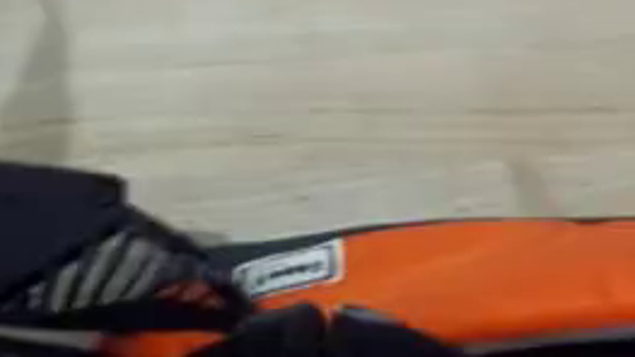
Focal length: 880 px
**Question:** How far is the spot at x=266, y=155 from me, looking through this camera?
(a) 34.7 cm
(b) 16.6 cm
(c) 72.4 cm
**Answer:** a

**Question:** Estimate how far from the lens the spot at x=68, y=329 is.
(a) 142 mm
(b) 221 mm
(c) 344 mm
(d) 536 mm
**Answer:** b

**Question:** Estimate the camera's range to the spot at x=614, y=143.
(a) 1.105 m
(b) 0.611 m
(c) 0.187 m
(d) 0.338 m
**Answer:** d

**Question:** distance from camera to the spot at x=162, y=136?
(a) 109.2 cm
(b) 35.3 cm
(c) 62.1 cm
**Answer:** b

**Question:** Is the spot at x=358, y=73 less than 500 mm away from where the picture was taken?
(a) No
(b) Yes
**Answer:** b

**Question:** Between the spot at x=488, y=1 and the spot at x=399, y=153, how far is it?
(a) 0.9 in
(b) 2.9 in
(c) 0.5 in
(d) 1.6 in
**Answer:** b

